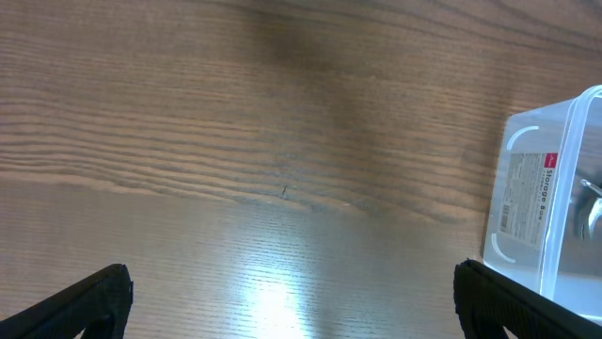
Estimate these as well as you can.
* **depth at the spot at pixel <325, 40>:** 31.0 centimetres.
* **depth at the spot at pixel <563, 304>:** 33.3 centimetres.
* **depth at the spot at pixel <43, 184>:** 31.4 centimetres.
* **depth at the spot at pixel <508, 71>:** 31.6 centimetres.
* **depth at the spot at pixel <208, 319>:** 32.5 centimetres.
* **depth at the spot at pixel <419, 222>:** 32.3 centimetres.
